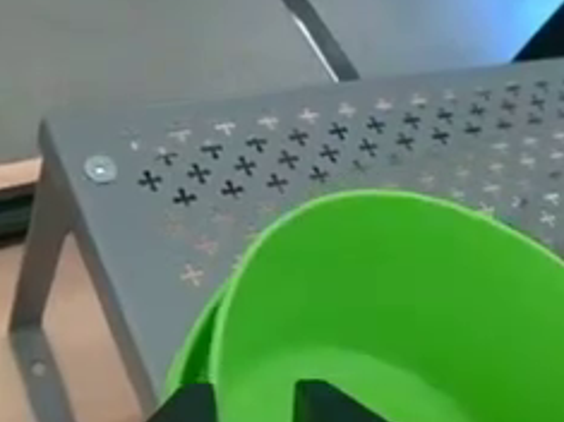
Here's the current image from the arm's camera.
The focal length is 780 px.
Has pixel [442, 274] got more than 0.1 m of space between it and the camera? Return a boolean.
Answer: True
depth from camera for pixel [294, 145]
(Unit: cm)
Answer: ~25.6 cm
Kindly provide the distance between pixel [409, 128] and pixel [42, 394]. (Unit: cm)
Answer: ~18.4 cm
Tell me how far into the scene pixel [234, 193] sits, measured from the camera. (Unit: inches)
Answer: ~9.3 in
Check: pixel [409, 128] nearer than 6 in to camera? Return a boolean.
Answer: False
